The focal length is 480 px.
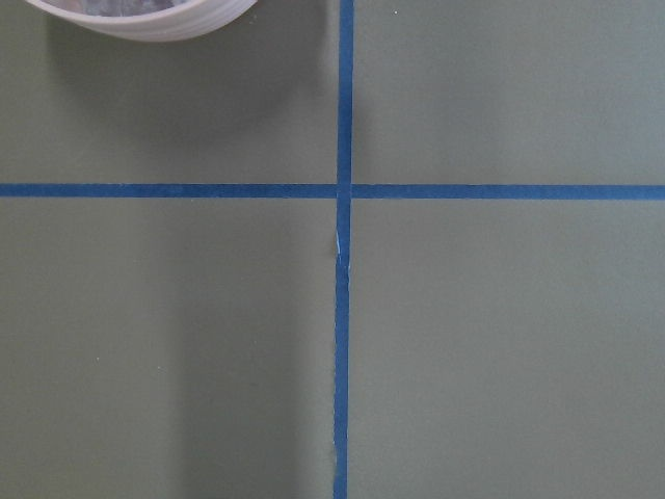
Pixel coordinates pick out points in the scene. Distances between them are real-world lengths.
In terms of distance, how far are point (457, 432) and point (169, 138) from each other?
29.3 centimetres

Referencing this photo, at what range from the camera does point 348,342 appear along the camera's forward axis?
34.0 centimetres

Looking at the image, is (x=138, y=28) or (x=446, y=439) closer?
(x=138, y=28)

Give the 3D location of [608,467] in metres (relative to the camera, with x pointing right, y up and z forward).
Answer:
(0.192, -0.153, 0.333)

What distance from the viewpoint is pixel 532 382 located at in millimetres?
335

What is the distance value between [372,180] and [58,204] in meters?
0.228

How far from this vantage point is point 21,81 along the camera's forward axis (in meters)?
0.348

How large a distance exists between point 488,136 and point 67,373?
1.140 ft

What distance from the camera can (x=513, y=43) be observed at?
0.331 m

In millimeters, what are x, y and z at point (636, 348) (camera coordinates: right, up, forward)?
(210, -70, 331)

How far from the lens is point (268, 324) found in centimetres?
34.2

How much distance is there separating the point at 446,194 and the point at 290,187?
4.31 inches

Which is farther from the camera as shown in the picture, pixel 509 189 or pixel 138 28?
pixel 509 189

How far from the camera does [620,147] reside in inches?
12.95

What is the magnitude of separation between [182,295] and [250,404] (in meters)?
0.093

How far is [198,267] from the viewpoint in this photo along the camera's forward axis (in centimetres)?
34.4

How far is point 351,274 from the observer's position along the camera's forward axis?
33.9 cm

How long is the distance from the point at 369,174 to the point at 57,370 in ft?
0.880

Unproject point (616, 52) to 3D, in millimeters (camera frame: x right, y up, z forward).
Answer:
(195, 134, 328)

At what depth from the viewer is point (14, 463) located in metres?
0.354
